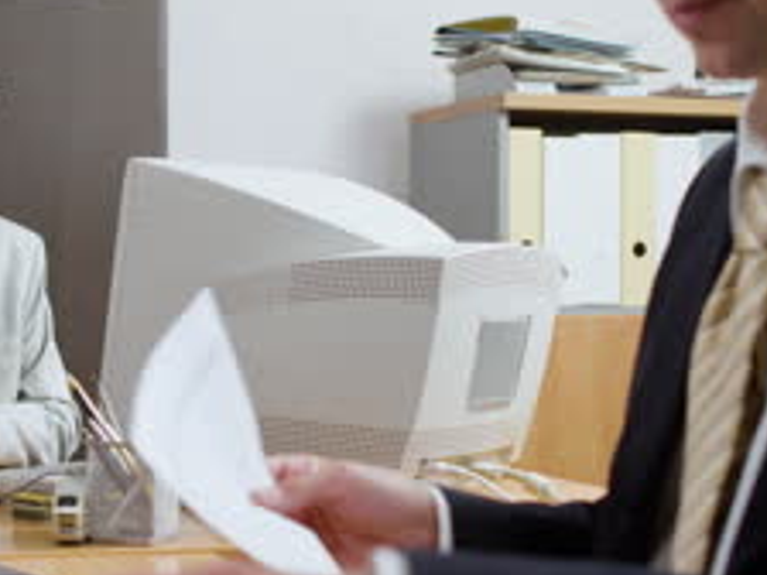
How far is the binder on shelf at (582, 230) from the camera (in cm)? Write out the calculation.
Endpoints: (582, 135), (582, 304)
Real span ≈ 34.3 cm
Span in pixels = 304 − 135 = 169 px
Focal length ≈ 1520 px
Depth = focal length × real span / span in pixels = 1520 × 34.3 / 169 = 308.5 cm
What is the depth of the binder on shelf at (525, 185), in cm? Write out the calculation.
Endpoints: (525, 128), (525, 242)
Real span ≈ 22.8 cm
Span in pixels = 242 − 128 = 114 px
Depth = focal length × real span / span in pixels = 1520 × 22.8 / 114 = 304.0 cm
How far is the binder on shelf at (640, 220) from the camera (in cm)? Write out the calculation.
Endpoints: (638, 134), (638, 305)
Real span ≈ 35.2 cm
Span in pixels = 305 − 134 = 171 px
Depth = focal length × real span / span in pixels = 1520 × 35.2 / 171 = 312.9 cm
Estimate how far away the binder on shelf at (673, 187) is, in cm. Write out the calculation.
Endpoints: (664, 136), (663, 244)
Real span ≈ 22.3 cm
Span in pixels = √((664 − 663)² + (244 − 136)²) = 108 px
Depth = focal length × real span / span in pixels = 1520 × 22.3 / 108 = 313.9 cm
